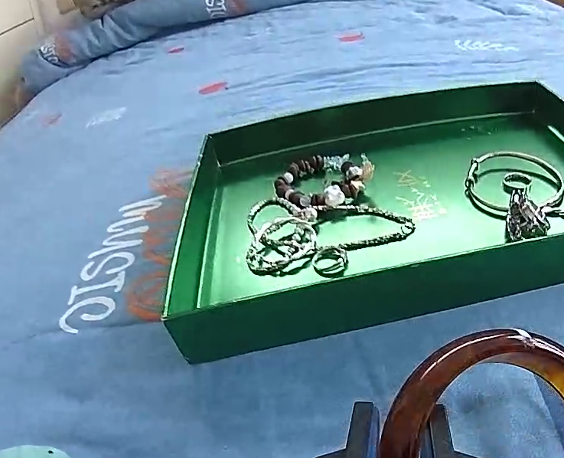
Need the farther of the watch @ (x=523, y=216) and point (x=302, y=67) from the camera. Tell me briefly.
Probably point (x=302, y=67).
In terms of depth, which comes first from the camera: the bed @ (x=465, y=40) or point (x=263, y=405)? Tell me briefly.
Point (x=263, y=405), I think.
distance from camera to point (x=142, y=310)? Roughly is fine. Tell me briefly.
29 centimeters.
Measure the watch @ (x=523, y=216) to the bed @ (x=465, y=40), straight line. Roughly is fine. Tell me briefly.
Just about 49 centimeters.
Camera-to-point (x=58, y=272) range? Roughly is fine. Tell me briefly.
Estimated at 36 centimeters.
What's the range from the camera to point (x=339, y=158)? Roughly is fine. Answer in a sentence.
It's about 36 centimeters away.
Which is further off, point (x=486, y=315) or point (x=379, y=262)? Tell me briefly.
Looks like point (x=379, y=262).
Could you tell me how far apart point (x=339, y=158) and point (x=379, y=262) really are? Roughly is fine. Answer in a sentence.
It comes to 12 centimeters.
